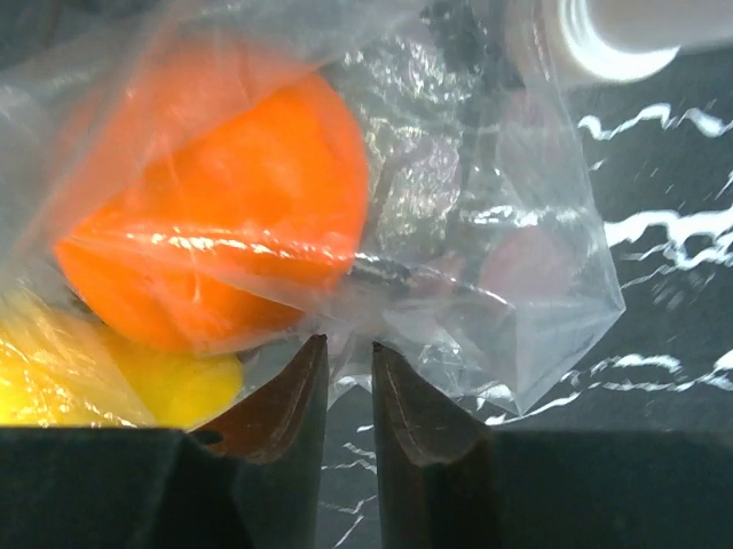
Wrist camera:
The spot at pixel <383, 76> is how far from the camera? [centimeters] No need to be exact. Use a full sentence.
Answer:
The spot at pixel <383, 76> sits 15 cm from the camera.
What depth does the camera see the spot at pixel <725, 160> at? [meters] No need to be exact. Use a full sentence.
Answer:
Along the camera's viewing axis, the spot at pixel <725, 160> is 0.17 m out.
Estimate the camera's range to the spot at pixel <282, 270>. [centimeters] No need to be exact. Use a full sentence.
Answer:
Seen from the camera, the spot at pixel <282, 270> lies at a depth of 13 cm.
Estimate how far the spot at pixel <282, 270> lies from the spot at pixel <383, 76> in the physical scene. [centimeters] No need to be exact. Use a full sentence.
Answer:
The straight-line distance between the spot at pixel <383, 76> and the spot at pixel <282, 270> is 7 cm.
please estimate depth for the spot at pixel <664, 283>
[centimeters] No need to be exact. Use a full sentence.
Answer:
The spot at pixel <664, 283> is at a depth of 18 cm.
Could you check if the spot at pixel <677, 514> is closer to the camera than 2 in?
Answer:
yep
